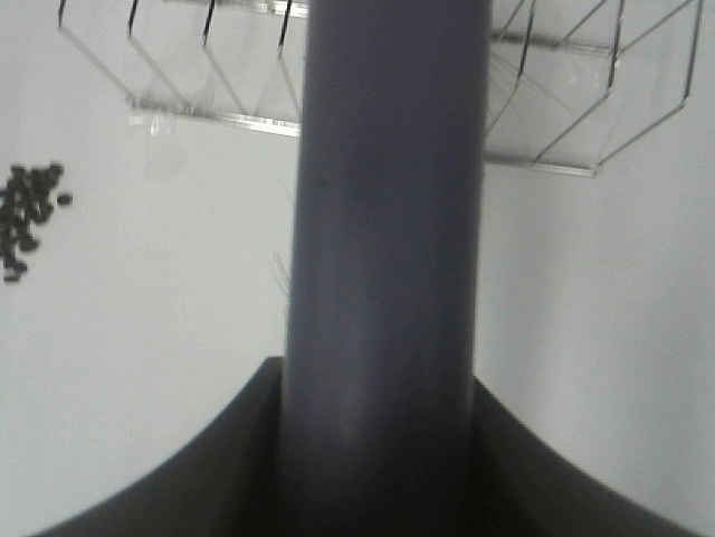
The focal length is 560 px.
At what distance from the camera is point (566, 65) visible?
0.35 metres

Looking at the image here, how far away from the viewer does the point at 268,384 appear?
10.0 centimetres

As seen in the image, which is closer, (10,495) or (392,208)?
(392,208)

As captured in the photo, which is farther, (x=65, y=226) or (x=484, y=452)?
(x=65, y=226)

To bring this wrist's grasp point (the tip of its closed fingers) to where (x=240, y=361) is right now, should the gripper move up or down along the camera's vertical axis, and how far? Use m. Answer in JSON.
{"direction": "down", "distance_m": 0.039}

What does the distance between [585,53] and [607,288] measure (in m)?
0.15

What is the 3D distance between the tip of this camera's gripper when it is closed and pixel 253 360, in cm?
24.1

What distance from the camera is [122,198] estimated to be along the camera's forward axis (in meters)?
0.36

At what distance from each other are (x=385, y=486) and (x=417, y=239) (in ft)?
0.12

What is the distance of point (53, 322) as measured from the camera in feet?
1.16

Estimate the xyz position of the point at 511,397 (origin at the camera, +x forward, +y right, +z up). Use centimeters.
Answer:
(34.2, 9.3, -9.0)

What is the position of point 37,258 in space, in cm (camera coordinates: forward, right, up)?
(35.8, -20.3, -0.6)

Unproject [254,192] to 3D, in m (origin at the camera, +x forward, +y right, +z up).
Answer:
(0.356, -0.066, 0.036)

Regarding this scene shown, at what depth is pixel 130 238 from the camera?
35.6 cm

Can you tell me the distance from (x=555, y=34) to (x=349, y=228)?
32.8 centimetres

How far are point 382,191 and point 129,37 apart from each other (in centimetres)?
34.7

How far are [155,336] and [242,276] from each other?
2.58 inches

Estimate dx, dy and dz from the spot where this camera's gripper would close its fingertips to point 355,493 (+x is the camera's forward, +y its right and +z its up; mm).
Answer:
(-39, -1, -4)

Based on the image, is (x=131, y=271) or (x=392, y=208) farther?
(x=131, y=271)

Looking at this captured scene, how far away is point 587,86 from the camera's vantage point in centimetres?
35.1

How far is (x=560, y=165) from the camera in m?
0.35

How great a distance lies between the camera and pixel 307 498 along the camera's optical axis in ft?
0.27

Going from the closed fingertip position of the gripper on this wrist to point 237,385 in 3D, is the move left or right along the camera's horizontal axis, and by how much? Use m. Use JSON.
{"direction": "left", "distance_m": 0.075}

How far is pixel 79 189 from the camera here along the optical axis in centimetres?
36.0
